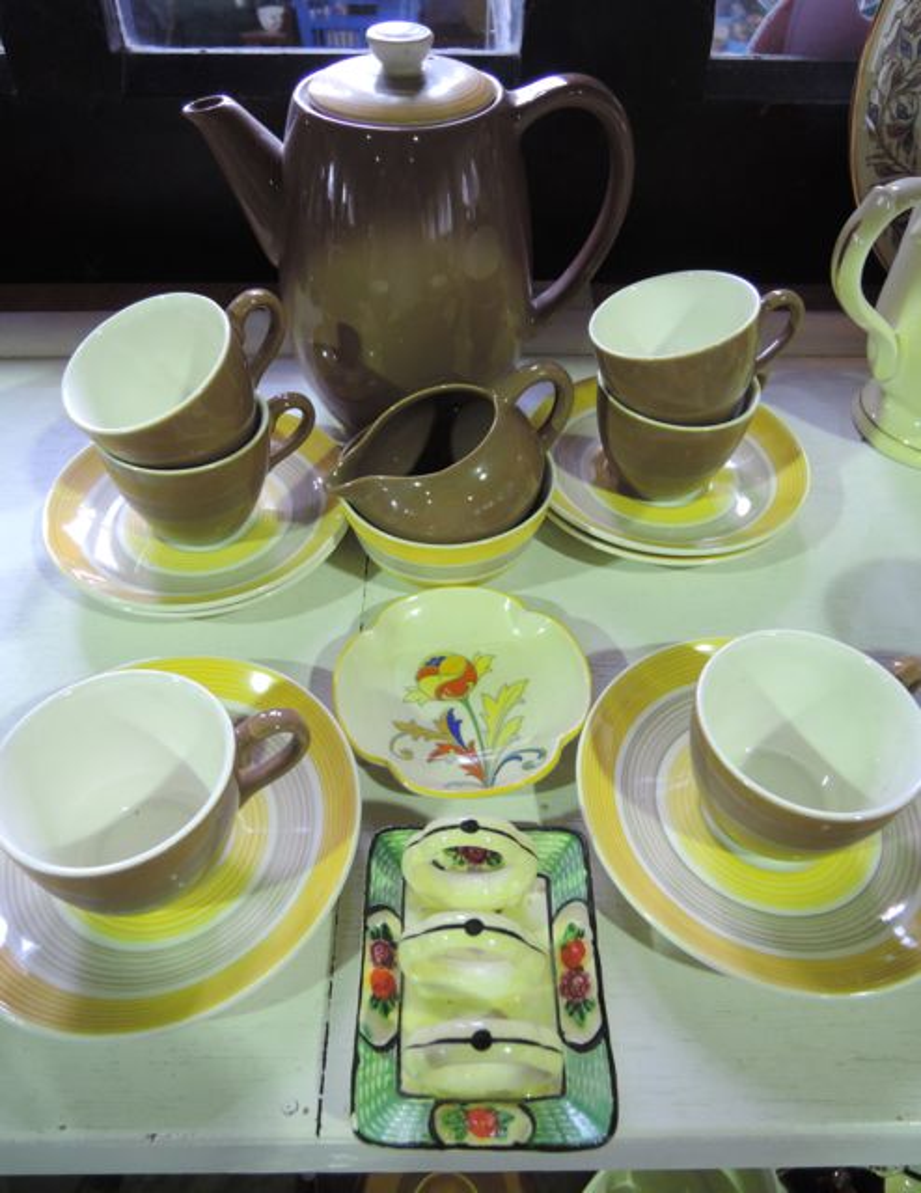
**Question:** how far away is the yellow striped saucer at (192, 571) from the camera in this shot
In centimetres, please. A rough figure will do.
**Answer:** 70

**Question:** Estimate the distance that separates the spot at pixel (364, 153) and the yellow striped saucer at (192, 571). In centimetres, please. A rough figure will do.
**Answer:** 21

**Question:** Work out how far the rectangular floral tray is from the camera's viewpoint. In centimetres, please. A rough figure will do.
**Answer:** 55

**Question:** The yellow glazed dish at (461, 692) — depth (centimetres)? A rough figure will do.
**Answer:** 66

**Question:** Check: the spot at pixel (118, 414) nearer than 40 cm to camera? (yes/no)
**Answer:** no

